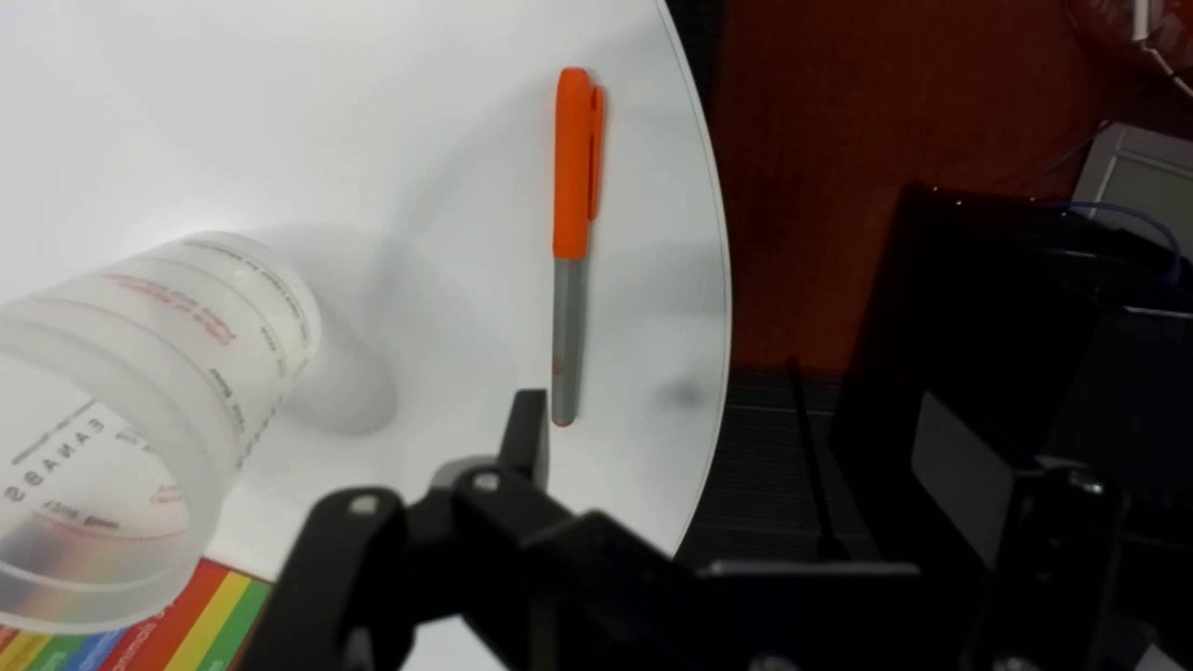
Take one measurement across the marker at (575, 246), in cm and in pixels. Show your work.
Actual span ≈ 14.0 cm
Edge pixels: (572, 422), (580, 68)
Span in the image = √((580 - 572)² + (422 - 68)²) = 354 px
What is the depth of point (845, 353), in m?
1.149
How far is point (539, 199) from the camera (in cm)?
25.2
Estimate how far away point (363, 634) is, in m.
0.083
